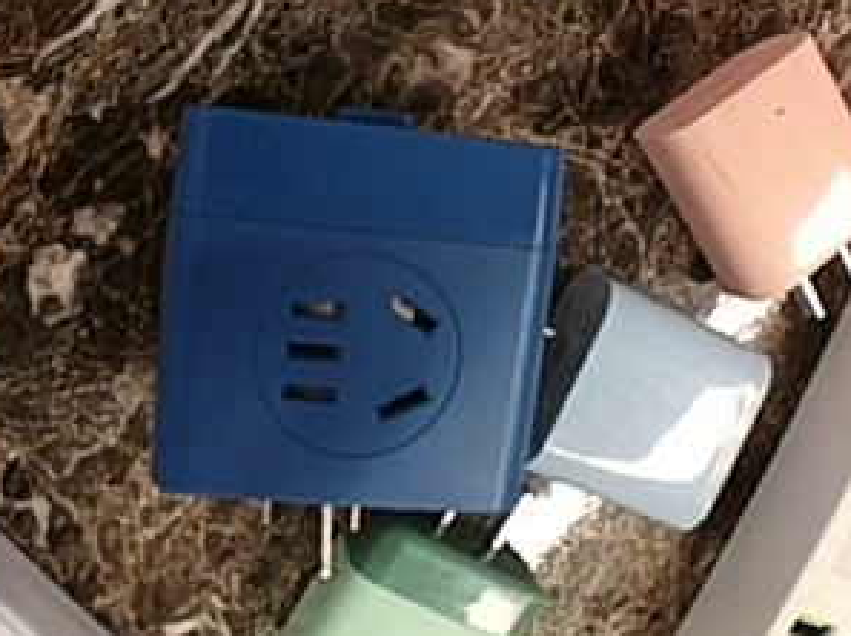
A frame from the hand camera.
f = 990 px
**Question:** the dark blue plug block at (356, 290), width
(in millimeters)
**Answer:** Around 57 mm across.

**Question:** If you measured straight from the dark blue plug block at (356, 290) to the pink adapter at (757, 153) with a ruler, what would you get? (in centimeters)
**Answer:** My estimate is 9.4 cm.

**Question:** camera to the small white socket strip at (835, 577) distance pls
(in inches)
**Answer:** That's 7.7 in.

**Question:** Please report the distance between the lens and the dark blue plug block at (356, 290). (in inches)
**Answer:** It's about 5.7 in away.

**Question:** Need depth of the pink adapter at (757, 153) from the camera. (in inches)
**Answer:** Close to 7.3 in.

